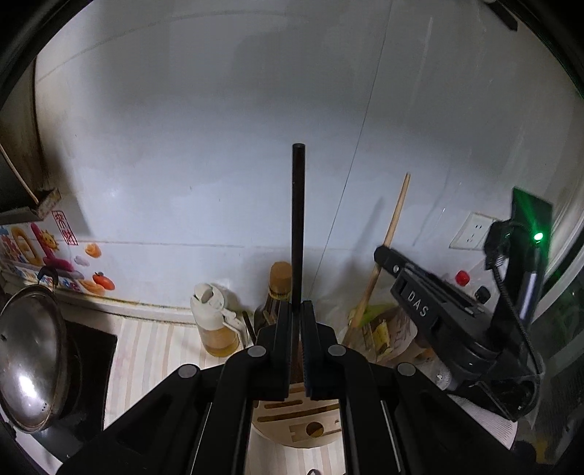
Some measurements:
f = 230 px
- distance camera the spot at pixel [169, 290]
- 37.1 cm
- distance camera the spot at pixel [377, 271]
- 20.9 cm
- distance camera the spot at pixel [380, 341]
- 34.0 cm
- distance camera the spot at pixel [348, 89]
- 17.6 cm
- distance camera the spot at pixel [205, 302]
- 30.3 cm
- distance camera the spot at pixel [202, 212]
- 26.5 cm
